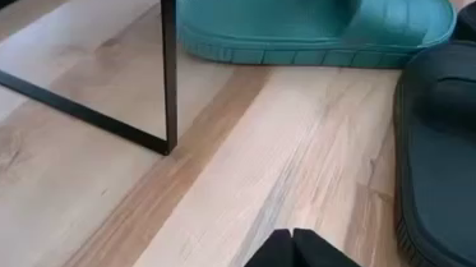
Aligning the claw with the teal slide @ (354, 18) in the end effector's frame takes 0.064 meters right and 0.061 meters up.
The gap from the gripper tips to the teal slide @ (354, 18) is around 0.261 meters.
